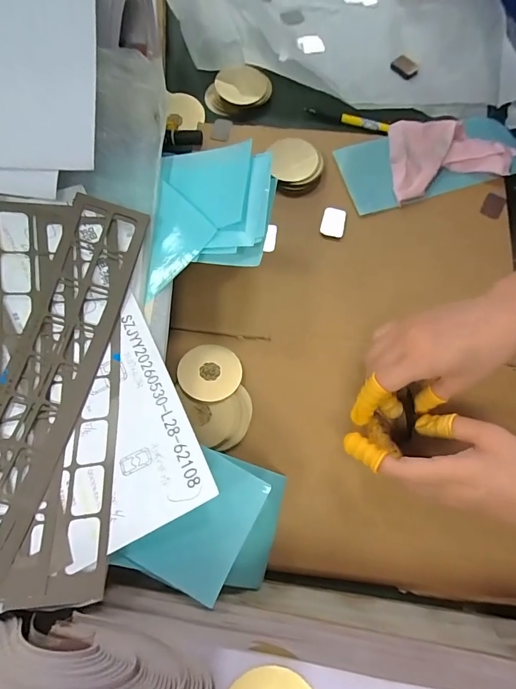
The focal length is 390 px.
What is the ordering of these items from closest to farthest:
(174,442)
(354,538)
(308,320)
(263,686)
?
(263,686)
(174,442)
(354,538)
(308,320)

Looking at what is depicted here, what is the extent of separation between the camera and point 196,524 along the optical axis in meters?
0.28

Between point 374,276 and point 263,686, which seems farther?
point 374,276

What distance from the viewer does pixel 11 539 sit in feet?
0.86

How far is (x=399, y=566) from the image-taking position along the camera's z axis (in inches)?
13.04

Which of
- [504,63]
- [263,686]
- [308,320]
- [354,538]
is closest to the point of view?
[263,686]

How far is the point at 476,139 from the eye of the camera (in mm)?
461

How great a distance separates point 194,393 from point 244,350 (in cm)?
6.8

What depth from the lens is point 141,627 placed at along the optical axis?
9.34 inches

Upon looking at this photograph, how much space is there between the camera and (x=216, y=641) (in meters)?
0.24

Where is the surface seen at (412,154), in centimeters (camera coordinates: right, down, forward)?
(17.3, -21.3, 44.4)

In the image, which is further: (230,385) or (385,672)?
(230,385)

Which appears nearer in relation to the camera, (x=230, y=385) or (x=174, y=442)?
(x=174, y=442)

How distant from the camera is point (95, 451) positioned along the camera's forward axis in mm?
290

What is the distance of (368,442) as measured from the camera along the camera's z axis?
0.31m

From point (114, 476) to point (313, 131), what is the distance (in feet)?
1.42

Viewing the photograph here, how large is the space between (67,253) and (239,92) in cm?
31.9

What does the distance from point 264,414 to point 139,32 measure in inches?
16.63

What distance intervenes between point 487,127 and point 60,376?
559 millimetres

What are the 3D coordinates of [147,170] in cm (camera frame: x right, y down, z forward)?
(-10.5, -16.4, 36.9)

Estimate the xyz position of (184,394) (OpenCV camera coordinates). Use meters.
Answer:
(-0.068, 0.046, 0.363)

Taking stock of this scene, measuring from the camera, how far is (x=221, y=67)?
477 mm

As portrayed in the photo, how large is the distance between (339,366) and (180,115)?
0.37m
